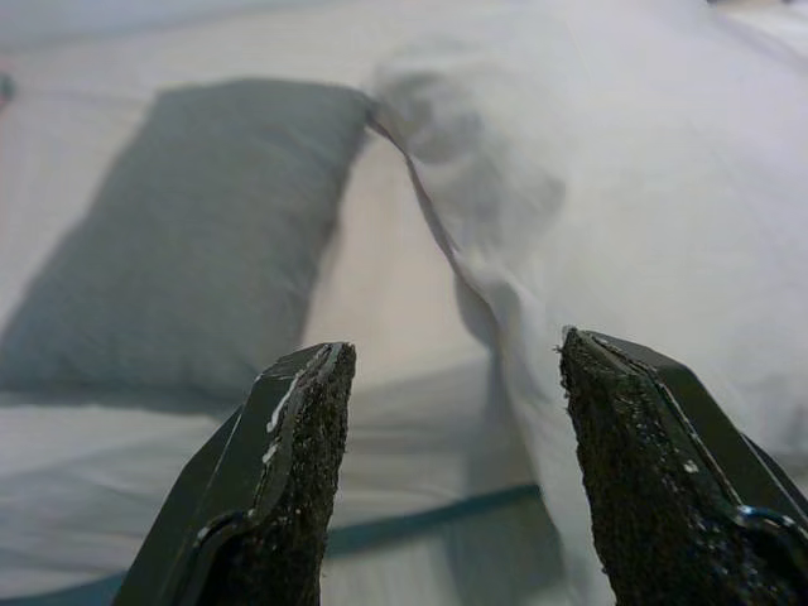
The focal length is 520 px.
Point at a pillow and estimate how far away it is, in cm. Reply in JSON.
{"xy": [183, 278], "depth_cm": 39.7}
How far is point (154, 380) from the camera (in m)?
0.399
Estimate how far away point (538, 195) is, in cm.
38.1
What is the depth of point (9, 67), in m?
0.892
